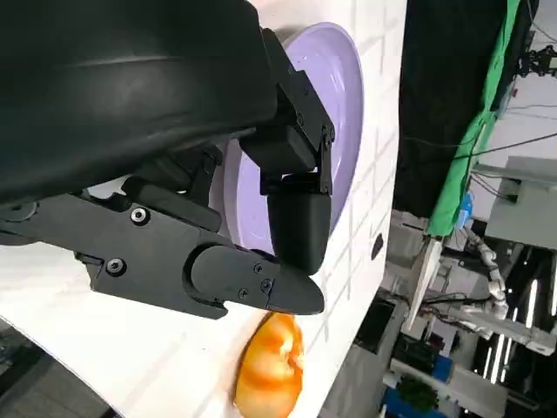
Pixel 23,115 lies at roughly 48 mm from the camera.
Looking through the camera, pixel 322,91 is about 293 mm away.
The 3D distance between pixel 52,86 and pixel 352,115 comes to 310 mm.
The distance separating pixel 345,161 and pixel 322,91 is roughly 88 mm.
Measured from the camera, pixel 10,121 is 47 mm away.
